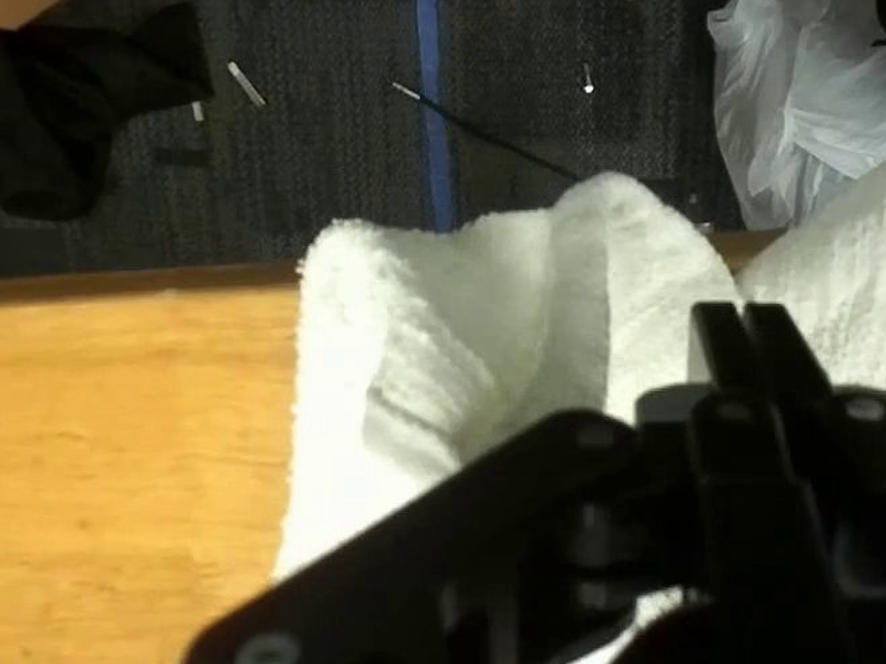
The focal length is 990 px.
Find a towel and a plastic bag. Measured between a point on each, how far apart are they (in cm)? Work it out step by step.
Towel: pixel (546, 323), depth ≈ 19.0 cm
Plastic bag: pixel (814, 66), depth ≈ 98.1 cm
Difference in the image plane ≈ 31.3 cm
Depth difference = 98.1 - 19.0 = 79.1 cm
Total distance = √(difference in the image plane² + depth difference²) = √(31.3² + 79.1²) = 85.1 cm
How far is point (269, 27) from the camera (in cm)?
119.9
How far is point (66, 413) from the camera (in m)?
0.24
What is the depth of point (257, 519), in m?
0.25
